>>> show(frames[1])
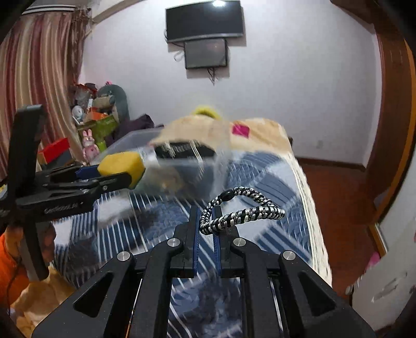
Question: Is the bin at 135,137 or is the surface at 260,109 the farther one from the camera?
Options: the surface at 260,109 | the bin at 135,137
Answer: the surface at 260,109

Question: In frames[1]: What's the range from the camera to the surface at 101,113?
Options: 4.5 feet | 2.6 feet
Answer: 4.5 feet

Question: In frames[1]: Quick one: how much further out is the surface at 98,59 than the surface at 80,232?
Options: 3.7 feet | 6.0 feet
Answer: 3.7 feet

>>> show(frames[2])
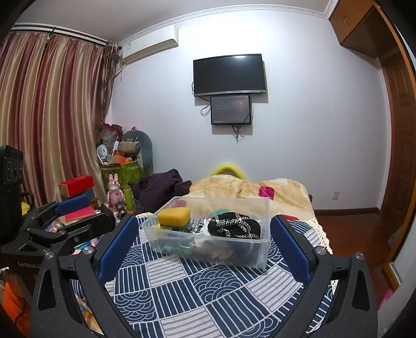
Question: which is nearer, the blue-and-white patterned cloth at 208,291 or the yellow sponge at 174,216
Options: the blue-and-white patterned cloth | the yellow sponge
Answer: the blue-and-white patterned cloth

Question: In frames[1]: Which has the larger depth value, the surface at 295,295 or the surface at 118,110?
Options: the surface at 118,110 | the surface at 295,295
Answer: the surface at 118,110

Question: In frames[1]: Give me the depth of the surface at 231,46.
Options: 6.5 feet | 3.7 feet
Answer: 3.7 feet

